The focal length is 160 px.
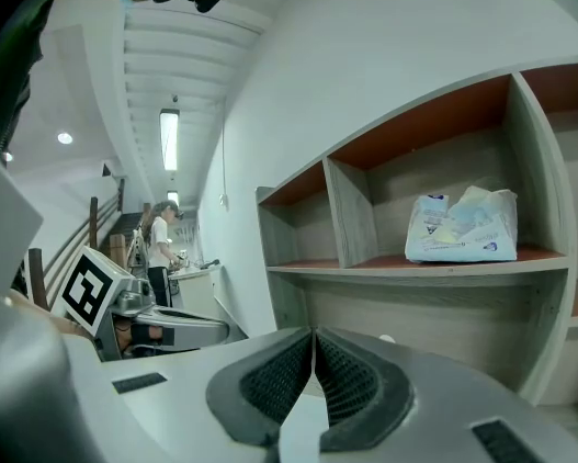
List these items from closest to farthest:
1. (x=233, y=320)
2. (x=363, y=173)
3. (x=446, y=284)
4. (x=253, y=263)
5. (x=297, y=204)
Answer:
(x=446, y=284) < (x=363, y=173) < (x=297, y=204) < (x=253, y=263) < (x=233, y=320)

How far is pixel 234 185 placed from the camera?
4.152 feet

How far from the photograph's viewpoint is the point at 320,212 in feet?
1.614

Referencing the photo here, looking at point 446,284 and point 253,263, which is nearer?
point 446,284

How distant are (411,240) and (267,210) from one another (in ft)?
1.480

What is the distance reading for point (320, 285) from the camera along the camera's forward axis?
505 millimetres

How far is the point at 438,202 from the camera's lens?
0.181 m

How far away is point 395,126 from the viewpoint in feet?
0.644

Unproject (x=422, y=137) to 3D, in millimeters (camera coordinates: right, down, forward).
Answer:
(223, -169, 214)

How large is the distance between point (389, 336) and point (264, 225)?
1.579 ft

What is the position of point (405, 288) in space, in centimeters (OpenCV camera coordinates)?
(24.3, 11.7, 28.5)

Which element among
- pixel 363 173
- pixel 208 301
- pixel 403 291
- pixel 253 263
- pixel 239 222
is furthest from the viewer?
pixel 208 301

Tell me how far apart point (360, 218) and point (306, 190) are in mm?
198

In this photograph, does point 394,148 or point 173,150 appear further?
point 173,150

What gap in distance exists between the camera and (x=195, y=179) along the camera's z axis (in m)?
3.358

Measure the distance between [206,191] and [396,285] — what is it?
2.852 m

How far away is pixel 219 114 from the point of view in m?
1.817

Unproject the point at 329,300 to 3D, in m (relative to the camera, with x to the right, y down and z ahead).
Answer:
(0.123, 0.213, 0.477)

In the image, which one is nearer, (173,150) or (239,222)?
(239,222)

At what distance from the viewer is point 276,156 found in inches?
27.87

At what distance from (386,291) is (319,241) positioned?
24.4 centimetres

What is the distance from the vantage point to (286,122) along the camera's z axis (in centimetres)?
63.2

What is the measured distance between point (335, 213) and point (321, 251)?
9.47 inches
